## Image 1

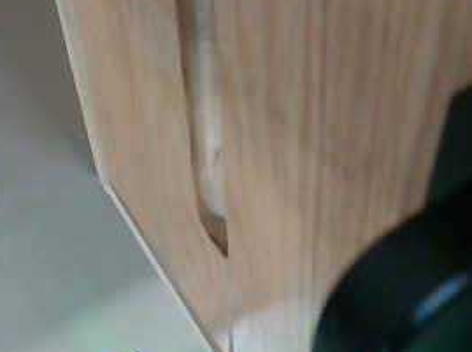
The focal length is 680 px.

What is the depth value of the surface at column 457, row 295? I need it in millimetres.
103 millimeters
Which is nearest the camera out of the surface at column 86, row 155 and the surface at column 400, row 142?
the surface at column 400, row 142
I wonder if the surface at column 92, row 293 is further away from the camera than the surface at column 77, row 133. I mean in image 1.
yes
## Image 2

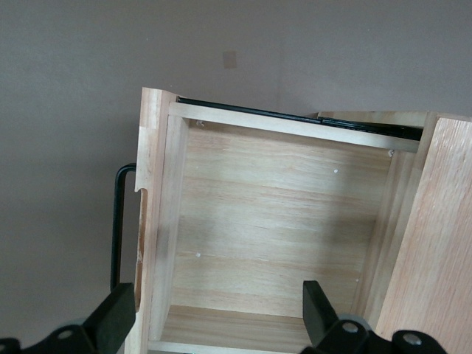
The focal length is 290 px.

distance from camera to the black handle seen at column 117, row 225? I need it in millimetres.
316 millimeters
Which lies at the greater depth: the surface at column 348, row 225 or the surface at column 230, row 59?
the surface at column 230, row 59
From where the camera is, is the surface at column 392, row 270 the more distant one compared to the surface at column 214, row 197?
no
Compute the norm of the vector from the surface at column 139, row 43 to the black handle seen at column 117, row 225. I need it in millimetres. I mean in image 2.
365 millimeters
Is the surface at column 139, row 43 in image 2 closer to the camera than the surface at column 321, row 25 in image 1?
no
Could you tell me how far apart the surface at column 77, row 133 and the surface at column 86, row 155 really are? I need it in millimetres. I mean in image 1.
19 millimeters
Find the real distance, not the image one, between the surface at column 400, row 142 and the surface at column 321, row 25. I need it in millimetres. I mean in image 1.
29 millimeters
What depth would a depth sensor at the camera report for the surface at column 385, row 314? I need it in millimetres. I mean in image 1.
104 millimeters
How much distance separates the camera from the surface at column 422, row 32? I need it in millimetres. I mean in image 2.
534 millimeters
